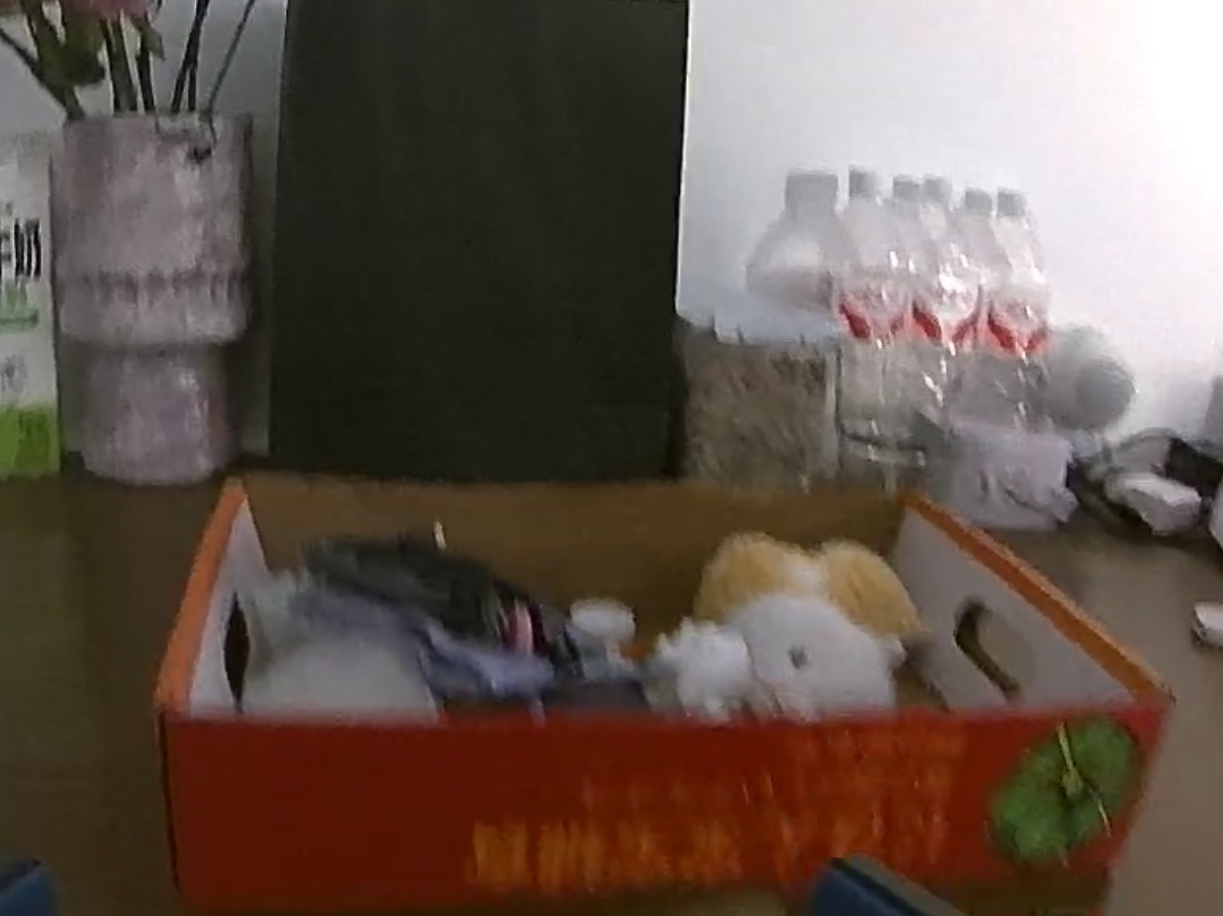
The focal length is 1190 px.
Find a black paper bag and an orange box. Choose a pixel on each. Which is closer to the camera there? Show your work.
Black paper bag: at (477, 147), depth: about 70.2 cm
Orange box: at (1013, 755), depth: about 34.5 cm
Comparison: 34.5 < 70.2
Closer: orange box
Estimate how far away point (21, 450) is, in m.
0.779
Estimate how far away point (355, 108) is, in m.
0.696
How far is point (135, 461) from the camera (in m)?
0.773
